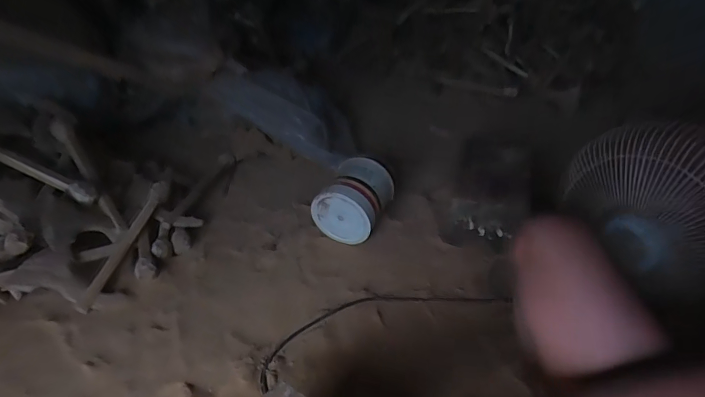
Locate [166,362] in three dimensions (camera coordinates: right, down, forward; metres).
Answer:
(-0.376, 0.332, 0.823)

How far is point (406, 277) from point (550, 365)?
615mm

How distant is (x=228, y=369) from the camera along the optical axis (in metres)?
0.82

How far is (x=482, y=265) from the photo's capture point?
106.8 centimetres

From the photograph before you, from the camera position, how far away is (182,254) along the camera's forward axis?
1052mm

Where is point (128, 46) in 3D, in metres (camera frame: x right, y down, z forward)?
(-0.639, -0.433, 1.159)

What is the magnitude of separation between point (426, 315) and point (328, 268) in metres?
0.28

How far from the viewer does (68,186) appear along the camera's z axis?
97.2 cm

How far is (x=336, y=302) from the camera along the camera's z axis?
3.189 ft

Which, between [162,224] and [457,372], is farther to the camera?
[162,224]

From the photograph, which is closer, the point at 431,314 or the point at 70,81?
the point at 431,314

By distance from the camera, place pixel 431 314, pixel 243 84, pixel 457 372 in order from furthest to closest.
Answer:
pixel 243 84 → pixel 431 314 → pixel 457 372

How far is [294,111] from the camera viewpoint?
4.350 feet

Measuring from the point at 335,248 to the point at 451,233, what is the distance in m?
0.32

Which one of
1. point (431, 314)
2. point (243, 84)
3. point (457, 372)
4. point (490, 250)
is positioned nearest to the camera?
point (457, 372)

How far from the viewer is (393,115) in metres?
1.44

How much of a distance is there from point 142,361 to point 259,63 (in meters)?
1.07

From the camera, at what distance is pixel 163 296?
0.95 metres

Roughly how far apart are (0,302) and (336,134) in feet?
3.17

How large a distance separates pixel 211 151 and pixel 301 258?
555 millimetres

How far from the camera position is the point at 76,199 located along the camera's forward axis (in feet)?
3.17

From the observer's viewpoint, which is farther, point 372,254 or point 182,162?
point 182,162

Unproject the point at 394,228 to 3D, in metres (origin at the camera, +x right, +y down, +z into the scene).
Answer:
(0.120, 0.085, 1.148)
